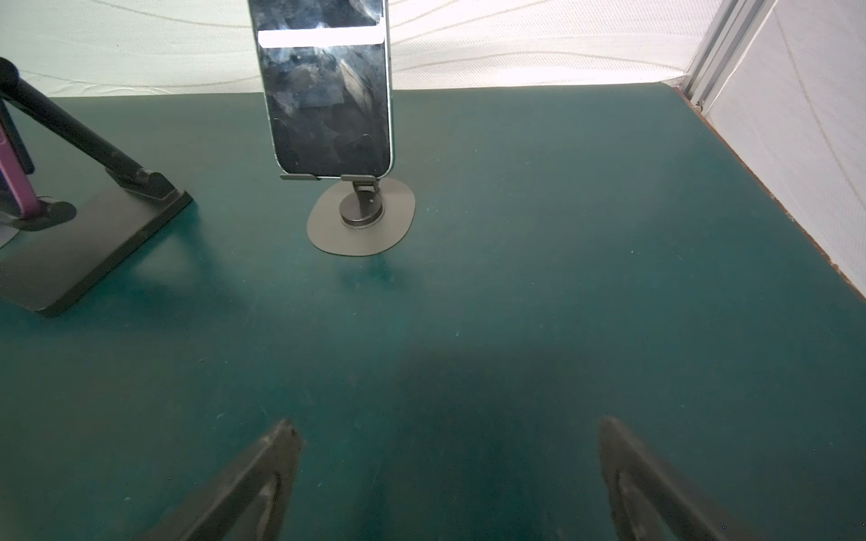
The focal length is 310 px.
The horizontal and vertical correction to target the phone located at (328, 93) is 0.062 meters left and 0.089 meters up.
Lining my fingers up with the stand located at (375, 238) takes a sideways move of 0.051 meters left.
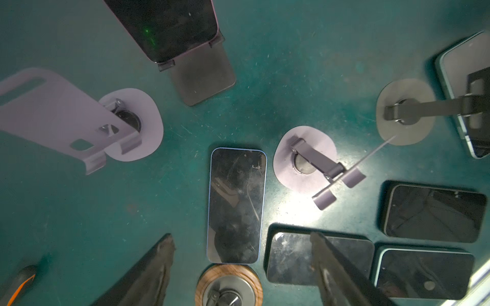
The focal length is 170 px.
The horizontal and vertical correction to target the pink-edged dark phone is 0.058 meters left and 0.106 meters up.
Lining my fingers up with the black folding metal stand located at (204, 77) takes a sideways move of 0.044 meters left.
